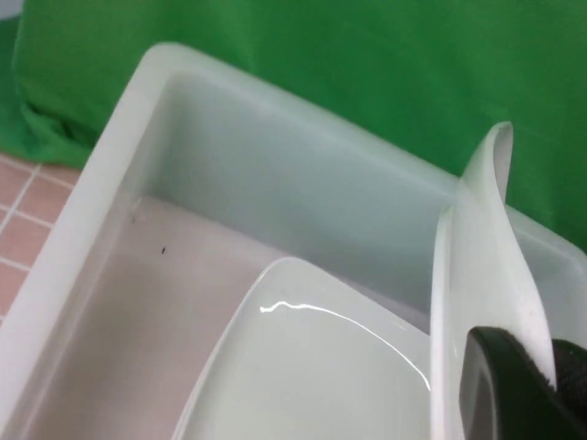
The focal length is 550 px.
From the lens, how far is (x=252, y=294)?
0.418 m

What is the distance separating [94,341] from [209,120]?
6.85 inches

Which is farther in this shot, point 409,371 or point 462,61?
point 409,371

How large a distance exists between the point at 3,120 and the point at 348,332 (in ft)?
1.072

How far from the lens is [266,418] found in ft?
1.294

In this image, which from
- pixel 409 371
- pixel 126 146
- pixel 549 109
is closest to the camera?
pixel 126 146

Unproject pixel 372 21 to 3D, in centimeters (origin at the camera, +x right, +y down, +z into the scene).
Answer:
(5.0, -12.7, 35.6)

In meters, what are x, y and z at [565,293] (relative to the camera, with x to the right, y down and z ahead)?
(0.225, 0.061, 0.450)

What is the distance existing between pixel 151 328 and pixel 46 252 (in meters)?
0.158

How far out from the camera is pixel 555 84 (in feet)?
1.203

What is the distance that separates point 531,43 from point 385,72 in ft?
0.309

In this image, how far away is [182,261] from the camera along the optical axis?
449 millimetres

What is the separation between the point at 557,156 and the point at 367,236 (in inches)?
6.25

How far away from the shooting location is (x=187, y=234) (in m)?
0.464

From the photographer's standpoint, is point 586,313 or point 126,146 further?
point 586,313

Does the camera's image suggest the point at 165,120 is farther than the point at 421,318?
No

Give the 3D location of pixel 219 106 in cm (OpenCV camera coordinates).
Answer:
(-5.1, -7.9, 38.7)

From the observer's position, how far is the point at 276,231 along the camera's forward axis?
480 millimetres

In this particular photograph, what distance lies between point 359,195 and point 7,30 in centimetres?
33.1

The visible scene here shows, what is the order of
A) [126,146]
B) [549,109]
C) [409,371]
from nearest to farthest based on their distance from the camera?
[126,146] < [549,109] < [409,371]

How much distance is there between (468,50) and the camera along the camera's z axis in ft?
1.180

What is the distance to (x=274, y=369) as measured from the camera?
41.3 cm

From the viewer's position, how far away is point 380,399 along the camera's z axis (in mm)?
448
